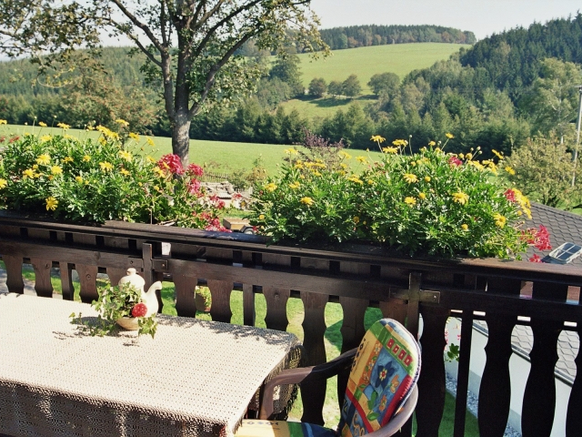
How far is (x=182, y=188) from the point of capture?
2.44 meters

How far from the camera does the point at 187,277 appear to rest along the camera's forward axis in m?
2.11

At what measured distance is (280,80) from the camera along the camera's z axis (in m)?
47.3

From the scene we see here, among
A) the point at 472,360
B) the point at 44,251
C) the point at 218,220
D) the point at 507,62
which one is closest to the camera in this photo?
the point at 44,251

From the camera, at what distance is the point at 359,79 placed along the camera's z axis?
52.9 meters

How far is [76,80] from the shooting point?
55.7 feet

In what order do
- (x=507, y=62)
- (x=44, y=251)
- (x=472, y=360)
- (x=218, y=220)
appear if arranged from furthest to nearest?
(x=507, y=62) > (x=472, y=360) > (x=218, y=220) > (x=44, y=251)

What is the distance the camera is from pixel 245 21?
1283 cm

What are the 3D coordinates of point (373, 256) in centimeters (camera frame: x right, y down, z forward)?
(27, 13, 179)

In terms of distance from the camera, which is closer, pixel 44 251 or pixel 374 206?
pixel 374 206

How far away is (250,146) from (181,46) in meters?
23.9

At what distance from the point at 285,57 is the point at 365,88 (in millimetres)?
40725

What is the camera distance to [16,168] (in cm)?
239

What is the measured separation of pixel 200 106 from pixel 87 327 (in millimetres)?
12042

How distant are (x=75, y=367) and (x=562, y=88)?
158 feet

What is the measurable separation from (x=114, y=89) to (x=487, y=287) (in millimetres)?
19058

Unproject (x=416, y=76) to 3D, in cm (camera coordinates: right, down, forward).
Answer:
(1211, -1360, 5177)

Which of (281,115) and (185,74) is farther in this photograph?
(281,115)

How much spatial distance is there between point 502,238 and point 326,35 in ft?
205

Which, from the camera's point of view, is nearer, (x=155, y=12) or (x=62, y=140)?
(x=62, y=140)

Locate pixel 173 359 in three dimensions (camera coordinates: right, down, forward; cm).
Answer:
(-38, 45, 171)

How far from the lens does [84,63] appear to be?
13058 millimetres

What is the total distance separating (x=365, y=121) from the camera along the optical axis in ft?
135
